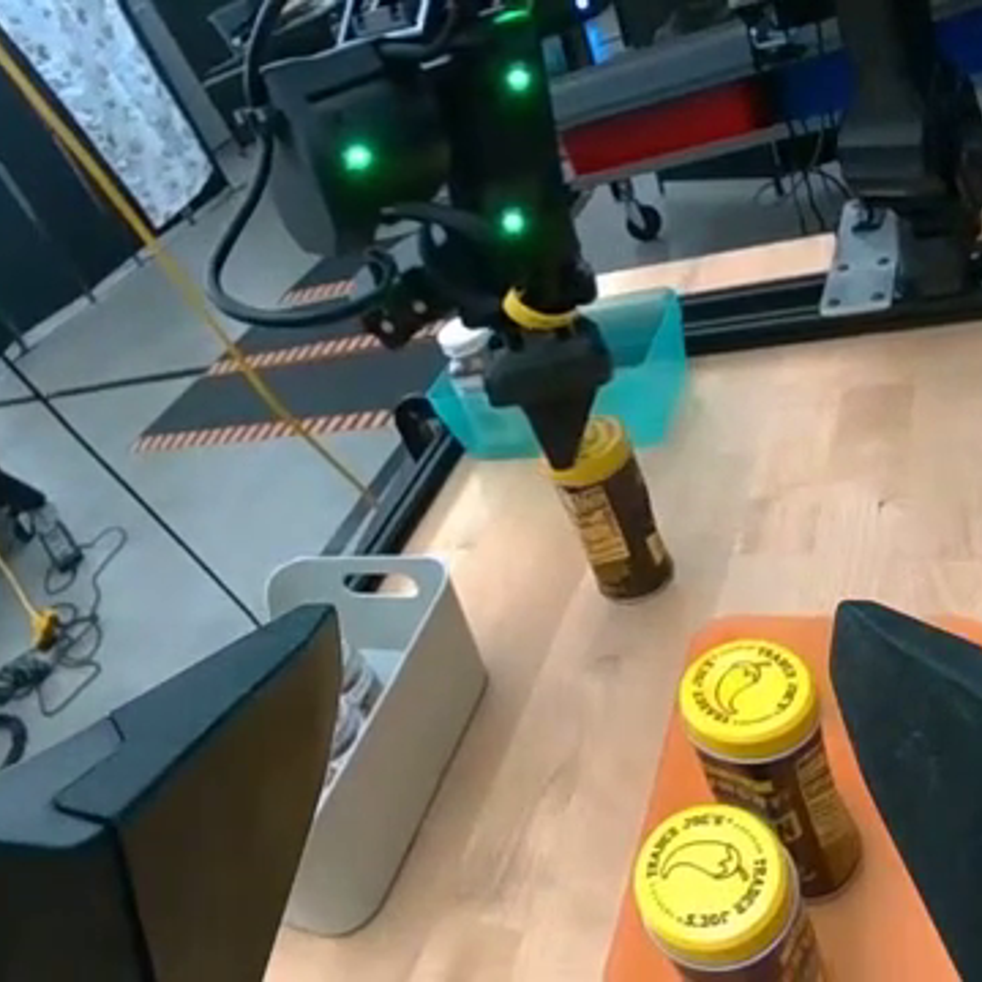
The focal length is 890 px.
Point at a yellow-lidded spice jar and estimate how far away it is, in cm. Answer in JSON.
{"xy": [716, 874], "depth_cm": 27.2}
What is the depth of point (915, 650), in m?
0.09
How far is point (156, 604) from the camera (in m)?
2.43
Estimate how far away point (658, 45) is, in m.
2.25
